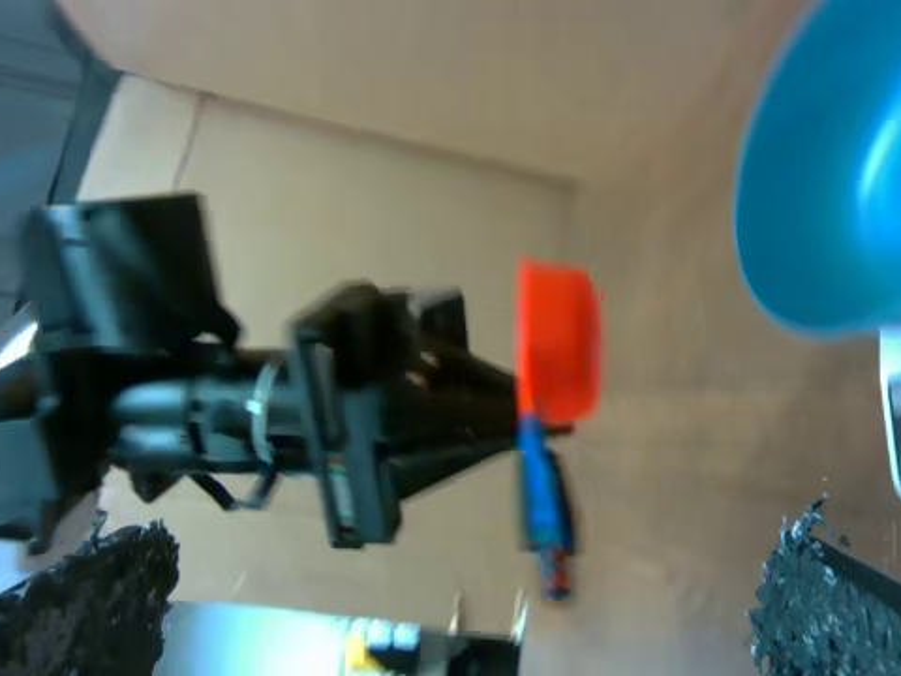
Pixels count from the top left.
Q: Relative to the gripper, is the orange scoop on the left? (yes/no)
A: no
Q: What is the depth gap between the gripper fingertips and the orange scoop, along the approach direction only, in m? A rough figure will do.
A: Depth-wise, along the approach, the orange scoop lies in front of the fingers by 0.10 meters.
